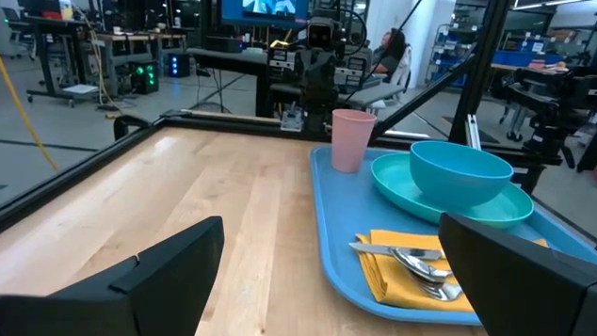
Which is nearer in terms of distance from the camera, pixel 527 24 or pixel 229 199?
pixel 229 199

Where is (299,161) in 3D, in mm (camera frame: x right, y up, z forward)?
(3, 13, 638)

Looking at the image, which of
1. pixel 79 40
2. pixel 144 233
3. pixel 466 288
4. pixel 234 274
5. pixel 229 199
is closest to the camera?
pixel 466 288

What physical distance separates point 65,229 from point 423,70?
5101 mm

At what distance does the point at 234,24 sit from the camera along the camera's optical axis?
1.22 metres

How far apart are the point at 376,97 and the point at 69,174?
36.80 inches

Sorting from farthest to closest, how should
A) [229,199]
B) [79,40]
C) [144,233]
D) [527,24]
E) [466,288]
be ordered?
1. [527,24]
2. [79,40]
3. [229,199]
4. [144,233]
5. [466,288]

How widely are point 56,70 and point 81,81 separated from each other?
523 millimetres

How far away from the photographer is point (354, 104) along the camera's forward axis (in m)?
0.99

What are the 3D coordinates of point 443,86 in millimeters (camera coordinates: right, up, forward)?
(345, 195, 723)

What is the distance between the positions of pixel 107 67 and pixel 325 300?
452.2 centimetres

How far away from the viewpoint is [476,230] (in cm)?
8.8

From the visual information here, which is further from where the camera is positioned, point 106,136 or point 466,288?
point 106,136

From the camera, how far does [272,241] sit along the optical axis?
0.39 m

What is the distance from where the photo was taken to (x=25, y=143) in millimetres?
2501

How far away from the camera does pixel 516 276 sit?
0.239 ft

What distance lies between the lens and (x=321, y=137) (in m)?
0.76

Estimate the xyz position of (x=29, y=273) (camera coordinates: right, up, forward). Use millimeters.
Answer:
(-269, -106, 303)

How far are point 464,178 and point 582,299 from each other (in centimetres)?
42.2

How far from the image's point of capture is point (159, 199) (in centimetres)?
45.2

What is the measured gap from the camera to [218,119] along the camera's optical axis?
0.81 metres

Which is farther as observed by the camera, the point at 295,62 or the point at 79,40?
the point at 79,40

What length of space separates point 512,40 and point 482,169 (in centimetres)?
500.2
